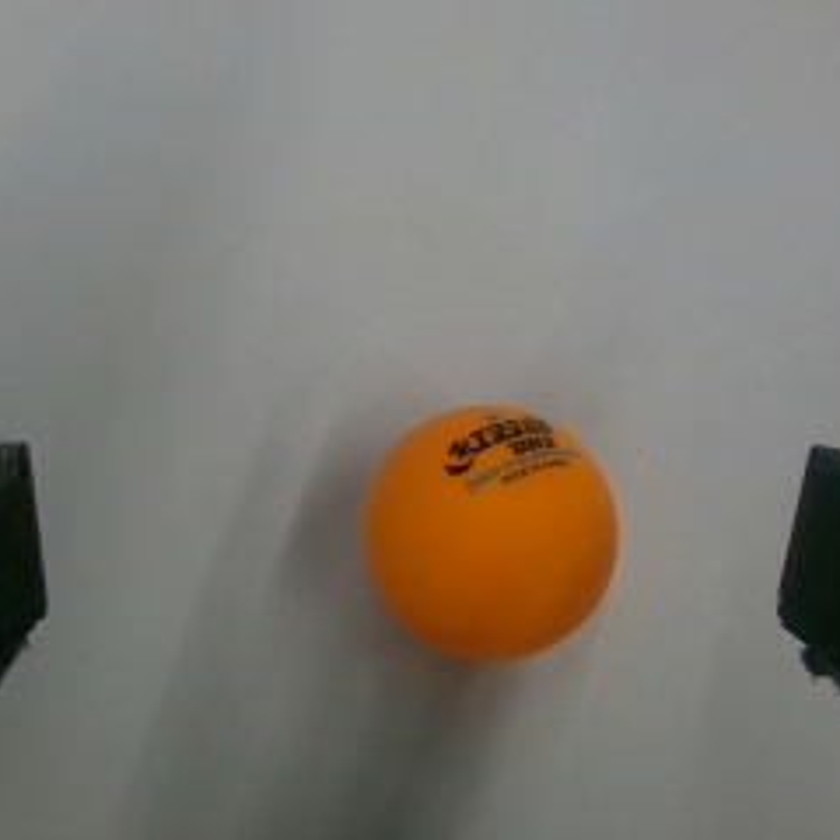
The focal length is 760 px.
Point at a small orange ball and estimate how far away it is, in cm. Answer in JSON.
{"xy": [488, 512], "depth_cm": 11.0}
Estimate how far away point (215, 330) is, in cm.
15.8
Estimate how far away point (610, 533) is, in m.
0.117
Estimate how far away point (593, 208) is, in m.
0.160
